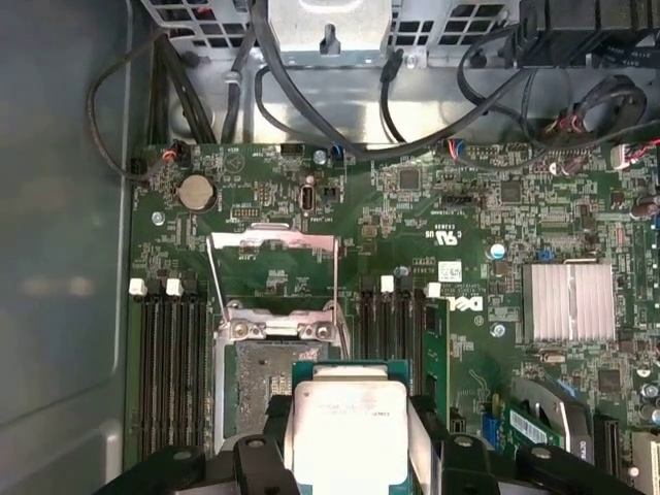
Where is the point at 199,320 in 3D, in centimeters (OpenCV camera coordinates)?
(-7.2, 3.8, 23.1)

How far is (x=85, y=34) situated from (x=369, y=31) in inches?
5.62

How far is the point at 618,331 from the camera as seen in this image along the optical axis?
8.89 inches

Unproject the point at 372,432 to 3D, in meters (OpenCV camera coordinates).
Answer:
(0.017, 0.067, 0.151)

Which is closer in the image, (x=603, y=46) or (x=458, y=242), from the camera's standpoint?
(x=603, y=46)

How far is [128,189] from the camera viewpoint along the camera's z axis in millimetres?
237

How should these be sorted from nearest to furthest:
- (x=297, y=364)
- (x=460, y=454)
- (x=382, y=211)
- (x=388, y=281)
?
(x=460, y=454), (x=297, y=364), (x=388, y=281), (x=382, y=211)

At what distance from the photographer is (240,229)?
237 mm

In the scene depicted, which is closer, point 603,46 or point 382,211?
point 603,46

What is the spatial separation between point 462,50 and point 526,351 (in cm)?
18.4

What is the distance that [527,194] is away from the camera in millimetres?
233

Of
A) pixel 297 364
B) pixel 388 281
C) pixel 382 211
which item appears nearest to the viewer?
pixel 297 364

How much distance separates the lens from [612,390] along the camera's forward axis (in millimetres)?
223

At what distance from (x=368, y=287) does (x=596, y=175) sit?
14.6 centimetres

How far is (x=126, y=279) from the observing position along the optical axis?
234 millimetres

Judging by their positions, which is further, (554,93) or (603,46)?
(554,93)

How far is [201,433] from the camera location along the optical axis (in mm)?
228

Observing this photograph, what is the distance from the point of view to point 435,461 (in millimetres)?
109

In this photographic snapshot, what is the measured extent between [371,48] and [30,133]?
0.460 ft

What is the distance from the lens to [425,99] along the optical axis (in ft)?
0.830

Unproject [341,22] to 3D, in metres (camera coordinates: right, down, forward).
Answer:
(0.006, -0.090, 0.159)

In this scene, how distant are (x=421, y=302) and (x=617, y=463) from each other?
0.135 m

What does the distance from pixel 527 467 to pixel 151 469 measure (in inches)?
3.66
